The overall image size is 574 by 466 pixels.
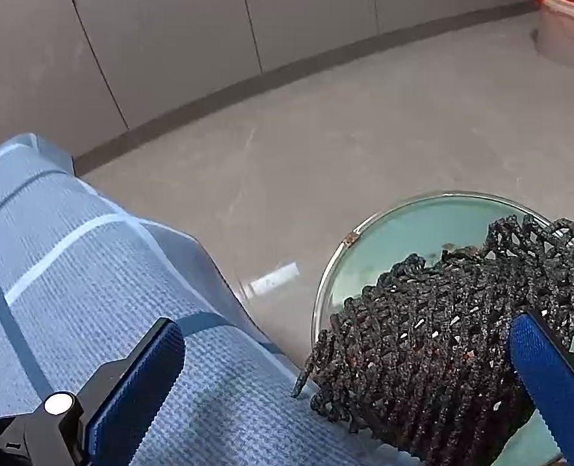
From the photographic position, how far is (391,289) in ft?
0.533

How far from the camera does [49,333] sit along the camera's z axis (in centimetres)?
18.0

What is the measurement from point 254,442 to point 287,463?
0.047 ft

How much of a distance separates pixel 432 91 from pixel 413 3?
0.353 metres

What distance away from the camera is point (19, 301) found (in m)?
0.197

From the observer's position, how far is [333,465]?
0.399 ft

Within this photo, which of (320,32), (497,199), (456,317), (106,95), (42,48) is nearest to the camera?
(456,317)

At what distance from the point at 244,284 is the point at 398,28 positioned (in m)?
0.973

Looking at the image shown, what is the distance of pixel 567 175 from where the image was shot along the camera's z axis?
0.767 metres

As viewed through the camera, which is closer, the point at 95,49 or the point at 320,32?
the point at 95,49

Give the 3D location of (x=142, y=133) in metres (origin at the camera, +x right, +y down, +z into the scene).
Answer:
(-0.432, -0.282, 1.104)

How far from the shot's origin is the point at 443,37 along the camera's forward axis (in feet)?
4.068

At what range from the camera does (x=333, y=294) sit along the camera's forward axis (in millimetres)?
275

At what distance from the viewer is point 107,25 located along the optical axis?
837 millimetres

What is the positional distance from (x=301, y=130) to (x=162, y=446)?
97.1 cm

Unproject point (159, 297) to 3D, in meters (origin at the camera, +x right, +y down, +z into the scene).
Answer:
(-0.061, 0.031, 0.182)

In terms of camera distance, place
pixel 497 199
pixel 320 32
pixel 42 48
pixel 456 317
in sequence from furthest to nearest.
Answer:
pixel 320 32 → pixel 42 48 → pixel 497 199 → pixel 456 317

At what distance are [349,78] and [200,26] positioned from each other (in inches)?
18.89

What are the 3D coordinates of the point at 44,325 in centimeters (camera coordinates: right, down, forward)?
(-13.1, 5.1, 18.3)

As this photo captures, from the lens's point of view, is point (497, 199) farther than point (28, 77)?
No

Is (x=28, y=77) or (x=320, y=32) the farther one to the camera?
(x=320, y=32)

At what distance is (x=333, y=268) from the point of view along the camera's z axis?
0.278 meters

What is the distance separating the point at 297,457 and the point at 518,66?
1.348 metres
